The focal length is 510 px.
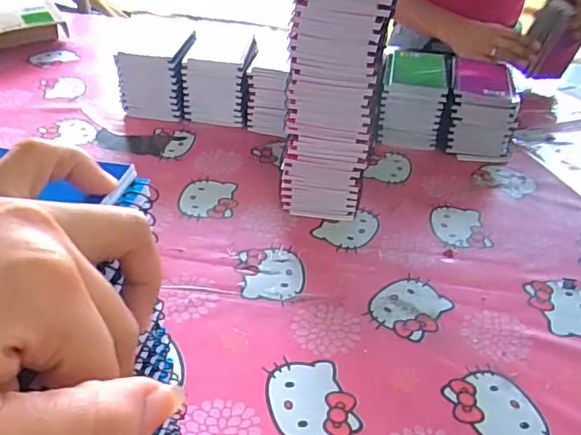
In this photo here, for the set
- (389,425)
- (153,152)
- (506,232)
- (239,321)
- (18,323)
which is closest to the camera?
(18,323)

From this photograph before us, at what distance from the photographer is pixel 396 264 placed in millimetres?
589

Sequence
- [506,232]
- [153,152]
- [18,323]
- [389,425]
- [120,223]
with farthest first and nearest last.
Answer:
[153,152] > [506,232] > [389,425] > [120,223] > [18,323]

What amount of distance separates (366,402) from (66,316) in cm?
36.4

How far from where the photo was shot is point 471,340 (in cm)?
50.9

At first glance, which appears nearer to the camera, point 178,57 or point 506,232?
point 506,232

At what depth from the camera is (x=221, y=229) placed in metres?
0.627

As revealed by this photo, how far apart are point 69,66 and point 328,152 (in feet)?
2.023

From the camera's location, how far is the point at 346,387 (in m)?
0.461

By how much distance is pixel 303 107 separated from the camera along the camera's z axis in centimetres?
57.0

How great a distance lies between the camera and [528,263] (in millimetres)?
592

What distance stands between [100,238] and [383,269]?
0.446 m

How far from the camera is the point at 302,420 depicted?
43.3cm

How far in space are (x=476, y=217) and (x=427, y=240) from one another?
0.089 meters

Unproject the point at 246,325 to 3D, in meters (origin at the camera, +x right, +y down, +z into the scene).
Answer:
(-0.043, 0.107, 0.510)

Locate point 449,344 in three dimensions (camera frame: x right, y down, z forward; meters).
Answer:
(0.158, 0.127, 0.503)

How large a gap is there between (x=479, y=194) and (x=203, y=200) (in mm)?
378

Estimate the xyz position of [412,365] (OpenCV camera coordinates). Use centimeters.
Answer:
(11.6, 14.0, 48.2)

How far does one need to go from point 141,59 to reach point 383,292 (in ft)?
1.599

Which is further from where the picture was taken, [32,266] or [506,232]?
[506,232]

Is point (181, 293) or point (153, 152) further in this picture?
point (153, 152)

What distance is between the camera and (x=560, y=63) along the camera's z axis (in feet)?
3.181

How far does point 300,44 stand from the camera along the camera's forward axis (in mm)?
530
